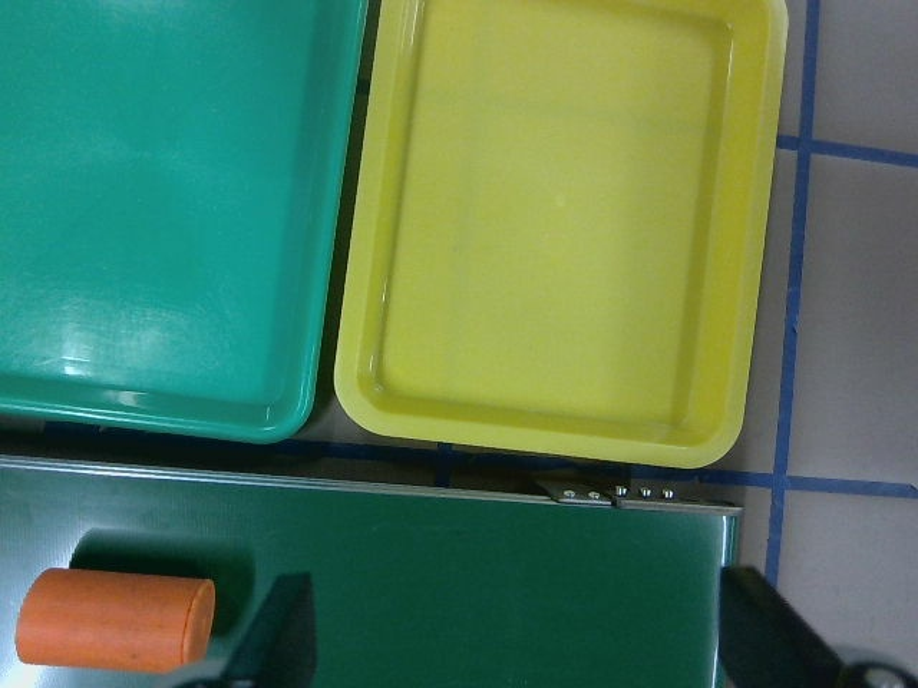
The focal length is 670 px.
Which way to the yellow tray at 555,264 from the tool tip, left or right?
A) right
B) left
A
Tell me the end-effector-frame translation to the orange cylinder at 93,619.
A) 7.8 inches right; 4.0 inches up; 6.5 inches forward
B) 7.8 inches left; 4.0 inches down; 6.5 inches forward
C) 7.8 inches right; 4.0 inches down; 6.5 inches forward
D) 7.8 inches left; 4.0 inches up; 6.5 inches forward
B
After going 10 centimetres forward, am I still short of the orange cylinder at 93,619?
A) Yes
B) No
A
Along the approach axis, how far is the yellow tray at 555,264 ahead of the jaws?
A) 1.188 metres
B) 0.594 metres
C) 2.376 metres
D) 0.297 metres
D
